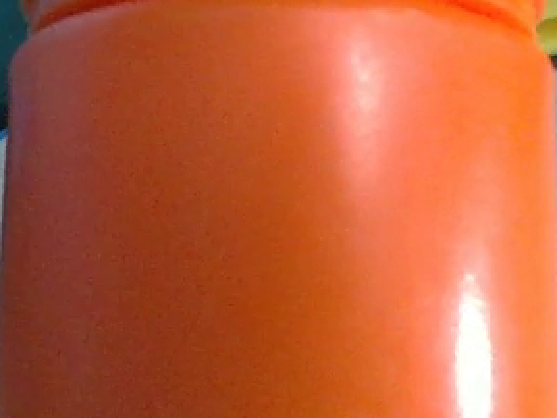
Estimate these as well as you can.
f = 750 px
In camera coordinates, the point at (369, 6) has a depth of 5 cm.
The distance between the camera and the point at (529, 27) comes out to 6 cm.
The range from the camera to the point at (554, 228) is 6 cm.
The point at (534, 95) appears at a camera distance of 6 cm.
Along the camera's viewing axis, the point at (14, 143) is 6 cm out.
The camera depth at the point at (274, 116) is 5 cm.
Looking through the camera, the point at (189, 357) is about 5 cm away.
